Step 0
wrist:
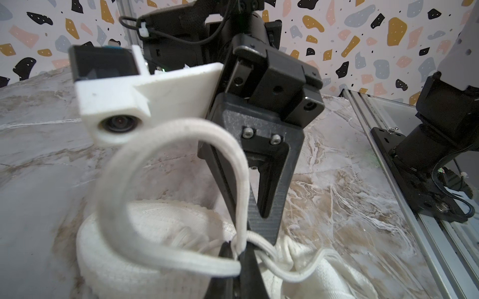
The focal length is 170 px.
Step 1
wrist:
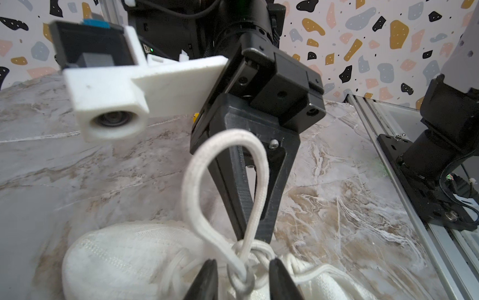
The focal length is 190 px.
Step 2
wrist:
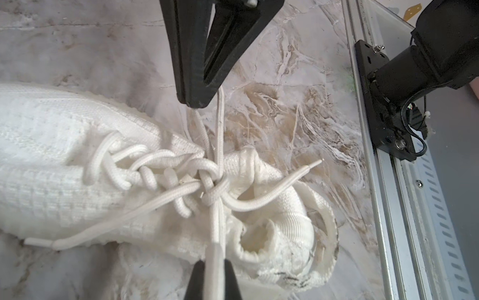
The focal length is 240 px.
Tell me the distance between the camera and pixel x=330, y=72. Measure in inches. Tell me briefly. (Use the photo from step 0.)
About 20.6 inches.
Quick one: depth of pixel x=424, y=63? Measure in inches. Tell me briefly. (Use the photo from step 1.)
Looks like 19.6 inches.
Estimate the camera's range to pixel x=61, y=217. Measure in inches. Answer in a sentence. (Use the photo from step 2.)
Its depth is about 4.3 inches.
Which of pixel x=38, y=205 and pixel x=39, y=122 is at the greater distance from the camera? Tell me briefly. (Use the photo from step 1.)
pixel x=39, y=122
